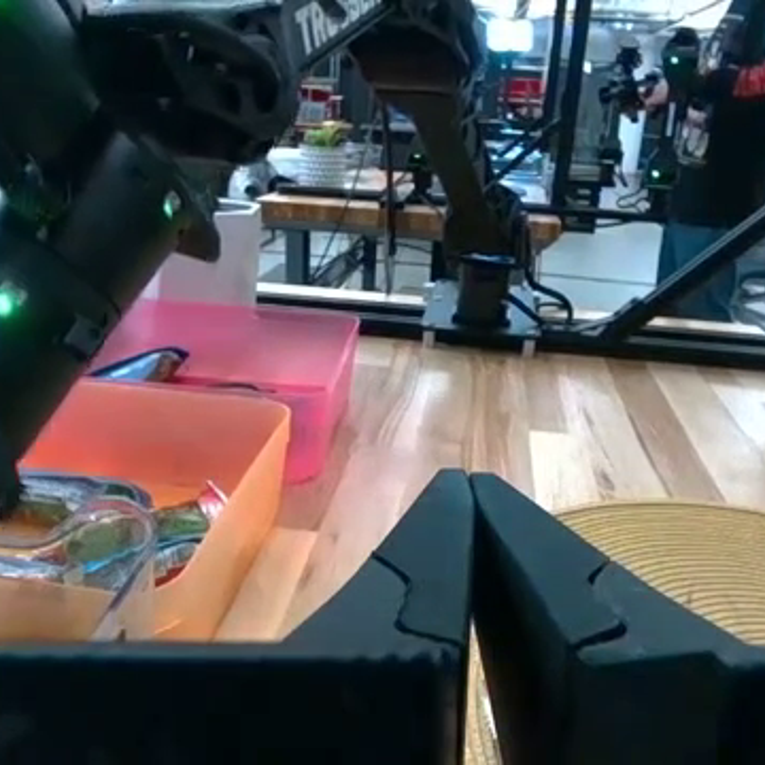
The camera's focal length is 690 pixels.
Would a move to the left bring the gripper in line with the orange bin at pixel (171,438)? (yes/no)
Yes

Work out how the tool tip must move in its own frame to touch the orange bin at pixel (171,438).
Left by 16.7 cm, down by 12.4 cm, forward by 30.4 cm

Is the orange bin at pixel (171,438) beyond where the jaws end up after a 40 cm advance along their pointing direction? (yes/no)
No

